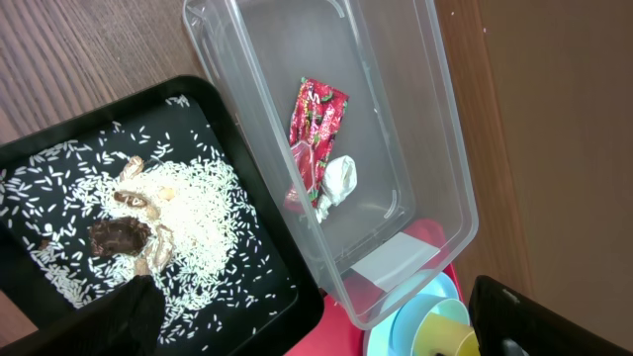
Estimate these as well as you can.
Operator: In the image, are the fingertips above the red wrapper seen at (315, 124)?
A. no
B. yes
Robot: A.
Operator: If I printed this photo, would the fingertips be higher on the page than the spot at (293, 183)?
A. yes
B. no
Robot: B.
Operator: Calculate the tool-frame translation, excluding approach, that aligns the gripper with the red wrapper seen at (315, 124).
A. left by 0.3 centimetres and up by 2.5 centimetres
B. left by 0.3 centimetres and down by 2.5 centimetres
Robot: B.
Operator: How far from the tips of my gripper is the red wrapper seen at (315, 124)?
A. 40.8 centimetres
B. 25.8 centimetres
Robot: B.
